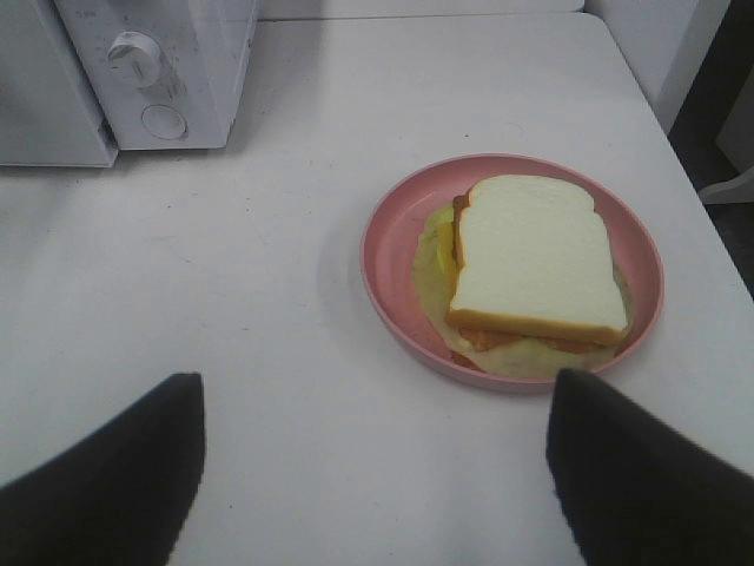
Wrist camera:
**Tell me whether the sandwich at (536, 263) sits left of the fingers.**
No.

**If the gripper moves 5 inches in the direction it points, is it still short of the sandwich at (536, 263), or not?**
Yes.

